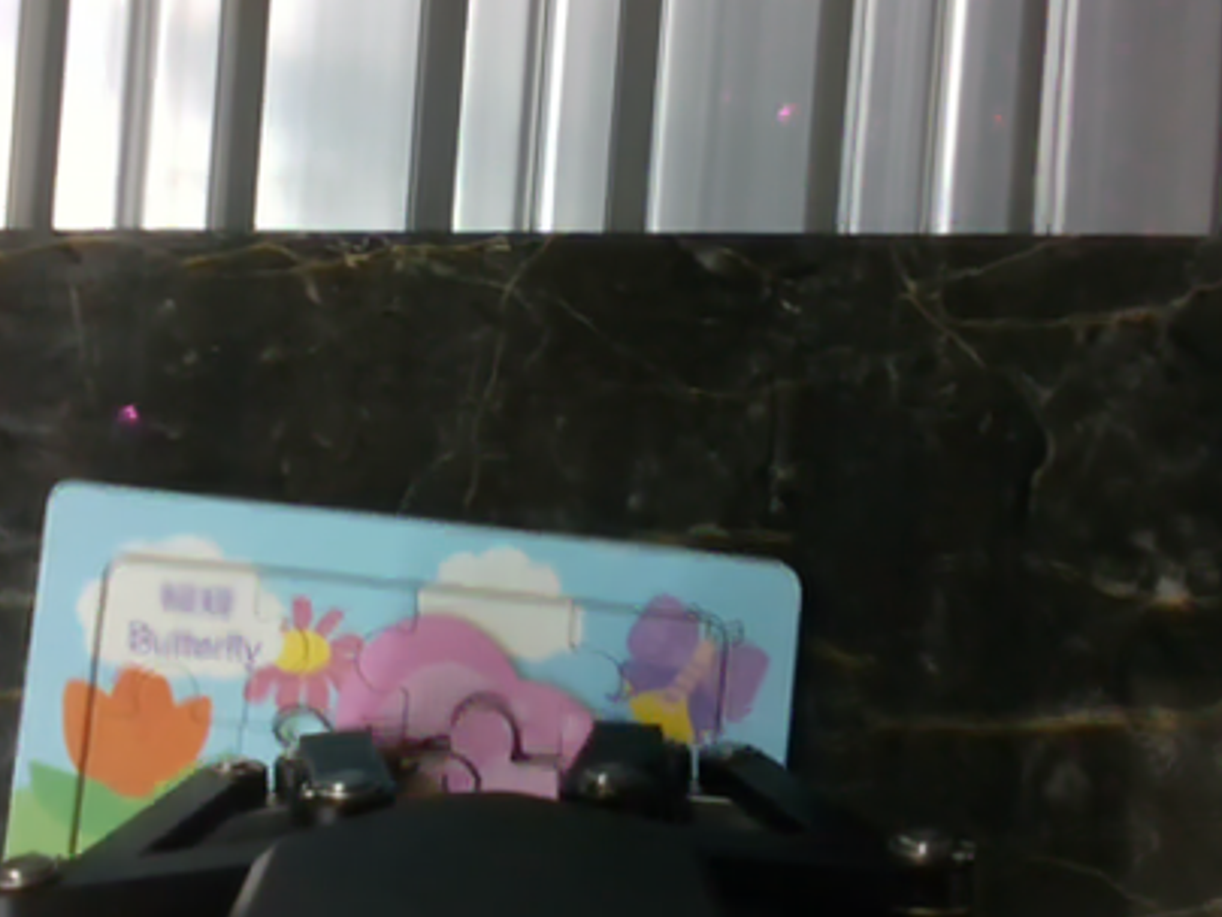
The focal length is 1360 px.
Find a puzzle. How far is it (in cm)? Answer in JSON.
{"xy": [246, 624], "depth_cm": 26.6}
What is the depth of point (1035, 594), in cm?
27.1
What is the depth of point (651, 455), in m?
0.271
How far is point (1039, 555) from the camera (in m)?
0.271
